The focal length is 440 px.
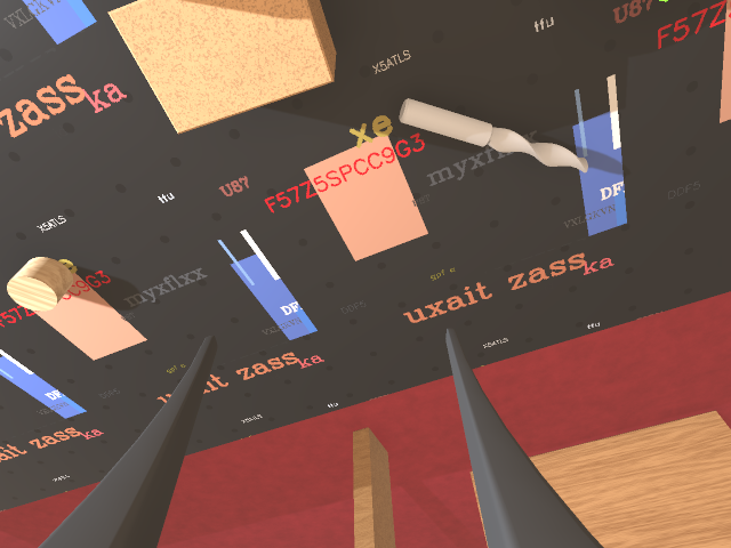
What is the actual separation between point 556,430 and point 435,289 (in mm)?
1551

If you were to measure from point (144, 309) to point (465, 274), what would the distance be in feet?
0.74

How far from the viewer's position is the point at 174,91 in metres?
0.17

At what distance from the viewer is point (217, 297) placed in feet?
1.01

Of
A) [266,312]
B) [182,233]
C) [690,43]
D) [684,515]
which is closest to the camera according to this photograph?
[690,43]

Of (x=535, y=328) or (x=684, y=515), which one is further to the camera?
(x=684, y=515)

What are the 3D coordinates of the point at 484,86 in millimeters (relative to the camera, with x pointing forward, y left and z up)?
(229, -62, 98)

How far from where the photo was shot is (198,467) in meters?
1.67

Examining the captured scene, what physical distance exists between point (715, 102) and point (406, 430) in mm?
1484

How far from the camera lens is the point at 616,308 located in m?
0.33

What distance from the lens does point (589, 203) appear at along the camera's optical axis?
27.4 centimetres

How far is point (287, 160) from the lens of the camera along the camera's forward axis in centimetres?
25.0

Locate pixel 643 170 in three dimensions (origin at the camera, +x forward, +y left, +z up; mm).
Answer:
(262, -165, 61)

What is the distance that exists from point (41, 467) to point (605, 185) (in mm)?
546

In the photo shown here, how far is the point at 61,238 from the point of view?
275mm

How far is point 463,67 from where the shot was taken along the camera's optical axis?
22.4 cm

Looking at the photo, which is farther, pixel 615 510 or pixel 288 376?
pixel 615 510

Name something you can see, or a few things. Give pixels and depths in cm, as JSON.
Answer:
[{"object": "box", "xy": [226, 54], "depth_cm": 16.5}, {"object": "cylinder", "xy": [40, 284], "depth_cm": 27.1}]
